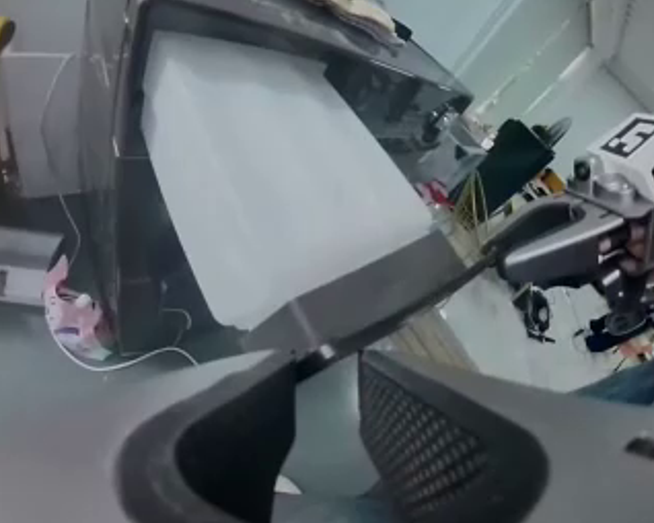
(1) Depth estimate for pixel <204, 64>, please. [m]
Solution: About 0.177 metres
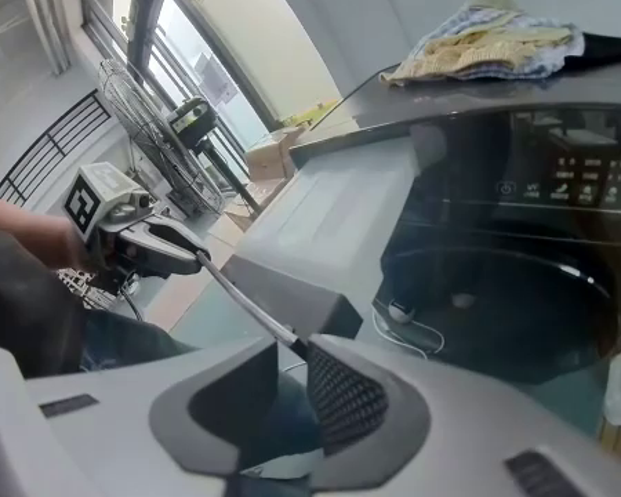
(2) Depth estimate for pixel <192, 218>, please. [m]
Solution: About 3.782 metres
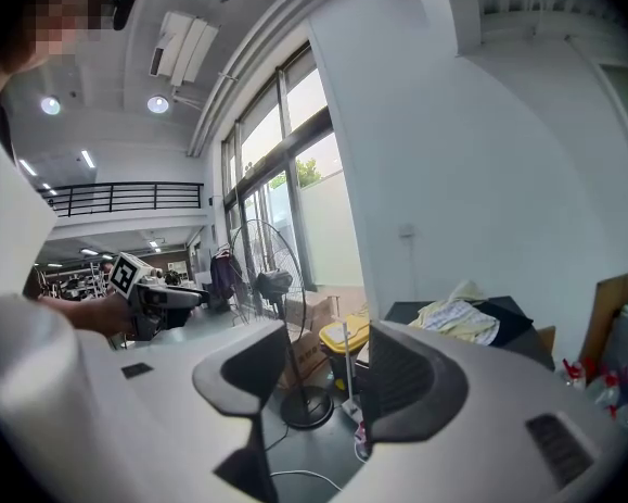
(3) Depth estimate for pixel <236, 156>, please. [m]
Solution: About 3.124 metres
